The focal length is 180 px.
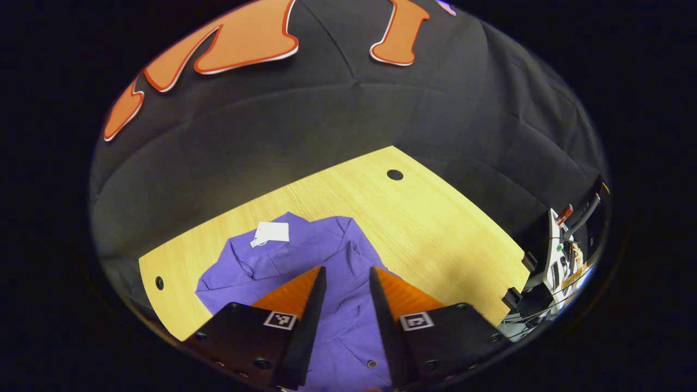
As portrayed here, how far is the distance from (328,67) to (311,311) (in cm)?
39.3

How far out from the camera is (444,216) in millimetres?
425

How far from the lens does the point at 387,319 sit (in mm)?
72

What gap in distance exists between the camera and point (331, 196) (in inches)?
18.51

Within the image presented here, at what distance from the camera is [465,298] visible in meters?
0.265

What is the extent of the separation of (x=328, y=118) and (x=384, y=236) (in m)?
0.338

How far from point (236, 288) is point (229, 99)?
1.366 ft

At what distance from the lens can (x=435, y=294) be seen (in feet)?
0.928

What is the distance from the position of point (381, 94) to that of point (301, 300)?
470 millimetres

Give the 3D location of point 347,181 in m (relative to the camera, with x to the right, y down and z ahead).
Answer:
(-0.004, -0.058, 0.514)

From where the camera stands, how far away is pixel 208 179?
300 mm

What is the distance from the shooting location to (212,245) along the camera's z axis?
1.103ft

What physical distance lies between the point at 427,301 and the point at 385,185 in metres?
0.443

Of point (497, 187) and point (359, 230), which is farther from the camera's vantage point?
point (497, 187)

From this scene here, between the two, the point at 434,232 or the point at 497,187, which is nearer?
the point at 434,232

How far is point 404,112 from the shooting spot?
45.9 cm

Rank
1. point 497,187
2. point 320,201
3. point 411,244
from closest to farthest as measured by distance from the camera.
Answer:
point 411,244
point 320,201
point 497,187

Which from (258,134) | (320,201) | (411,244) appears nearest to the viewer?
(258,134)

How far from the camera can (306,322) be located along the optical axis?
0.211 ft

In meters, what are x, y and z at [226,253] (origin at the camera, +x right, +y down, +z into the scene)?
(-0.290, 0.146, 0.317)

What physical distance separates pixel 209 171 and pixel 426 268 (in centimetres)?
53.3

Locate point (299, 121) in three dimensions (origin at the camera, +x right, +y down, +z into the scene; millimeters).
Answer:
(-107, -191, 332)

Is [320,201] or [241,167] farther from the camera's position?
[320,201]
